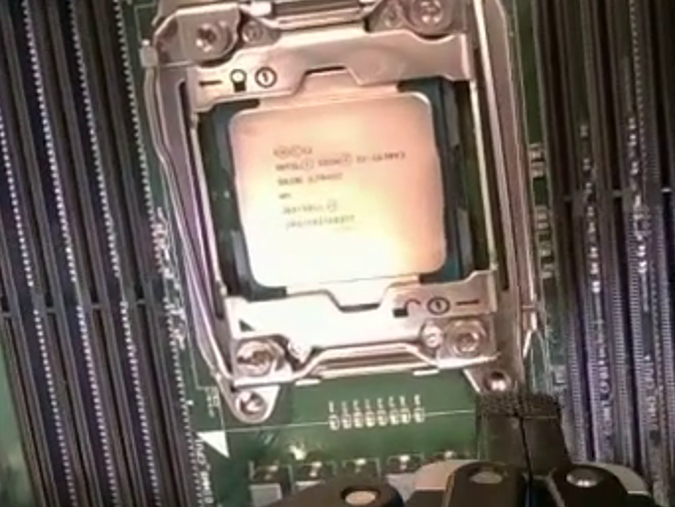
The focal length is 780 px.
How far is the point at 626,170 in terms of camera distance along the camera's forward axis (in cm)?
15.5

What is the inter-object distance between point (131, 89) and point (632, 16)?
106 millimetres

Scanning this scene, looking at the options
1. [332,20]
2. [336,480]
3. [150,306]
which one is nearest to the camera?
[336,480]

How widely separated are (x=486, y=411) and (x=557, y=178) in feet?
0.163

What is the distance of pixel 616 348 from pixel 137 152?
112mm

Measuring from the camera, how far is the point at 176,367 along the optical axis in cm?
18.6

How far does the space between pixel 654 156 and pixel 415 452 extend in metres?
0.085

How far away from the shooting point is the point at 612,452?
17.1 cm

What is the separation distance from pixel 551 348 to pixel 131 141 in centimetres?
10.1

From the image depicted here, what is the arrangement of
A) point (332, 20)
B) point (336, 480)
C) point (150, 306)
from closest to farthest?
point (336, 480)
point (332, 20)
point (150, 306)

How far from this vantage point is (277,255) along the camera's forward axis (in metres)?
0.168

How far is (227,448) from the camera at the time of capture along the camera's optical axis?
189 mm

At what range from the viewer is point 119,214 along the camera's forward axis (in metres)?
0.177

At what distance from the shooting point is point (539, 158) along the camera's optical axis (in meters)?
0.159

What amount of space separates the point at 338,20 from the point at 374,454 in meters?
0.096

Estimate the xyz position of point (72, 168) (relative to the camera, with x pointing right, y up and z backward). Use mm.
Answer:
(-57, 19, -177)

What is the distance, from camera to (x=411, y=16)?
0.500 ft

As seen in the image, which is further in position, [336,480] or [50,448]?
[50,448]

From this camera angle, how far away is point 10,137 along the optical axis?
0.579 ft

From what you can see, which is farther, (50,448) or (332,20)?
(50,448)

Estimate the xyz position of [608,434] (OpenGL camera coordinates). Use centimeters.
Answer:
(6.0, -4.1, -17.0)

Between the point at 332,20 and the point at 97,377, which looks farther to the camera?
the point at 97,377

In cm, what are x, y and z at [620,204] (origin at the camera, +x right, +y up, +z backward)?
(5.9, 1.0, -15.7)
